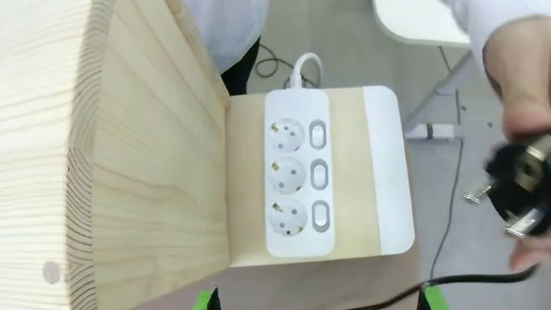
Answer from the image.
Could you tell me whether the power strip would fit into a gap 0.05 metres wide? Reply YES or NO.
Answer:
NO
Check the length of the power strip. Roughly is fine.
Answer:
0.18 metres
